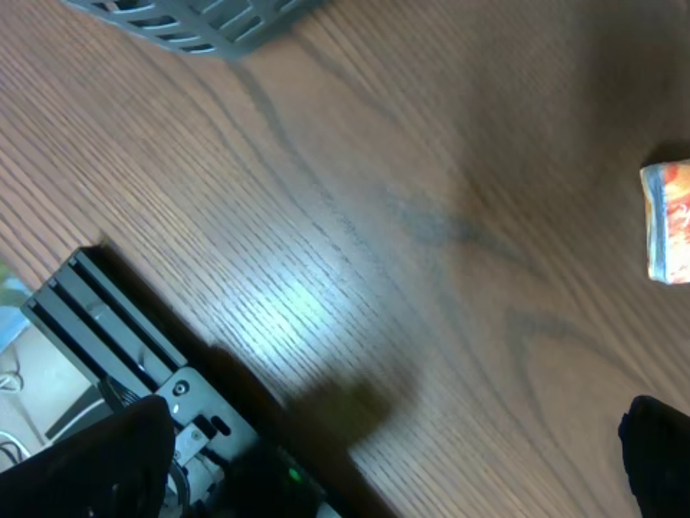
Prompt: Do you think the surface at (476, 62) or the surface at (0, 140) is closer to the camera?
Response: The surface at (476, 62) is closer.

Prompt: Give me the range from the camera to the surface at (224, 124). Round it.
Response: It's about 0.32 meters away.

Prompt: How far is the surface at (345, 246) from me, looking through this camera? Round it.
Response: Close to 0.32 meters.

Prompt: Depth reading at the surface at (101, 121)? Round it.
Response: It's 0.33 meters away.

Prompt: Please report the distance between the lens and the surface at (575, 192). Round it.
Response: The surface at (575, 192) sits about 0.29 meters away.

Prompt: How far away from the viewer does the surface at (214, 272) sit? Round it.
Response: About 0.33 meters.

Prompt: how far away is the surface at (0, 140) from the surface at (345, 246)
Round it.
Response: roughly 0.25 meters

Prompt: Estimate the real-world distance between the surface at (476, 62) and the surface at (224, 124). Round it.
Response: Estimated: 0.17 meters.

